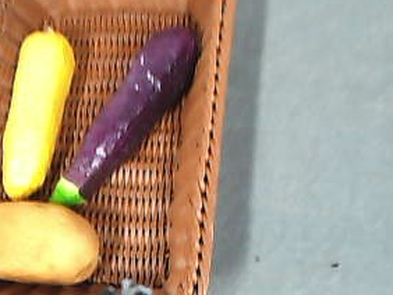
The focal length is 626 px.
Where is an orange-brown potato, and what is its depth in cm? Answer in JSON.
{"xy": [32, 240], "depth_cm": 40.7}
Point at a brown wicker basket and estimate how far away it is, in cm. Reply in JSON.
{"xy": [188, 183], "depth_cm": 42.7}
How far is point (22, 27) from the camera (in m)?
0.51
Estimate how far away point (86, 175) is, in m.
0.45
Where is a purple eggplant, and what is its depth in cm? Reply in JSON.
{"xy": [134, 111], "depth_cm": 44.8}
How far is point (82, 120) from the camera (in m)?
0.49
